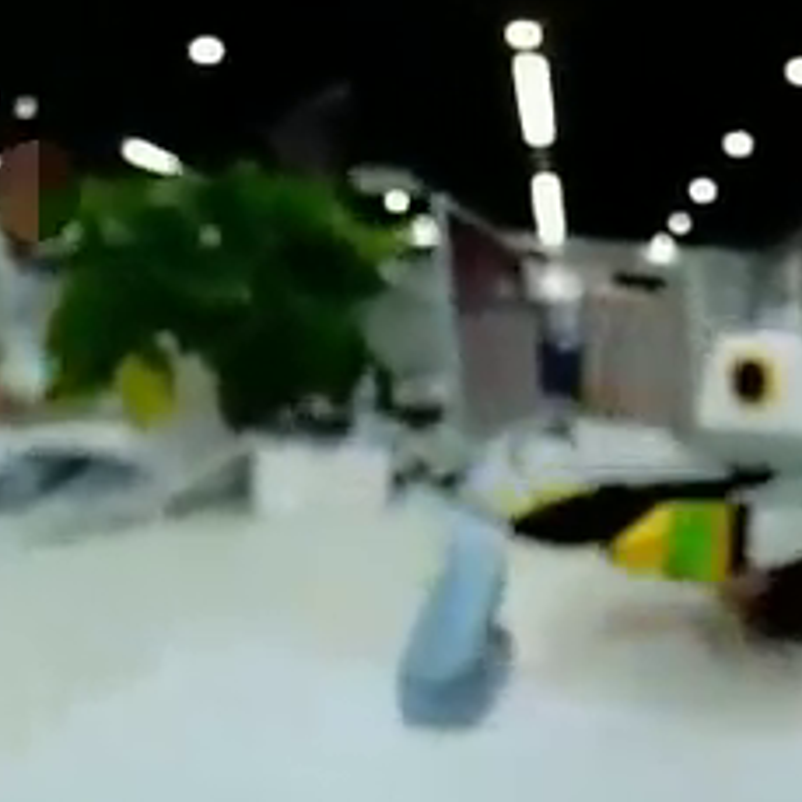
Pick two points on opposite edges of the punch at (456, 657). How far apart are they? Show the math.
Physical size ≈ 6.8 cm
Edges: (434, 728), (498, 531)
Apparent size = √((498 - 434)² + (728 - 531)²) = 207 px
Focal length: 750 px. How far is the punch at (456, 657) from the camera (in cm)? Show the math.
Distance from the camera = focal length × physical size / apparent size = 750 × 6.8 / 207 = 24.6 cm
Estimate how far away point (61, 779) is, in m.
0.178
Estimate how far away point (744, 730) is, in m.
0.243
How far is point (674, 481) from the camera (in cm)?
33.4
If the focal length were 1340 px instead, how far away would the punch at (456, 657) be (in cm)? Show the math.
Distance from the camera = focal length × physical size / apparent size = 1340 × 6.8 / 207 = 44.0 cm
